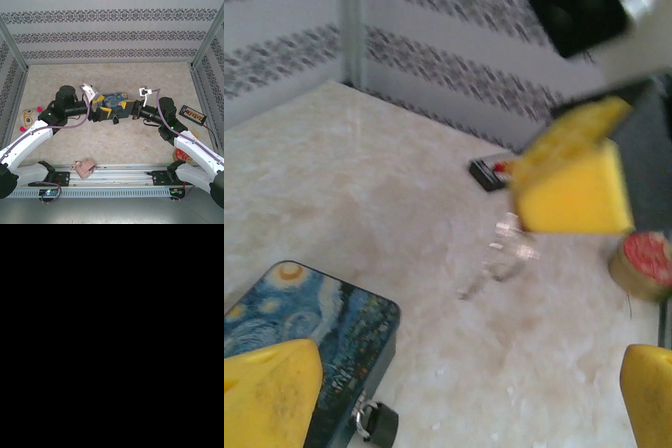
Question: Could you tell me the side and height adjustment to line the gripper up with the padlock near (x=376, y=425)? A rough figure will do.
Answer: Move the gripper 77 mm left and 205 mm down.

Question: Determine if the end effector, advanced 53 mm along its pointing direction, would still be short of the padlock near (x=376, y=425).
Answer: yep

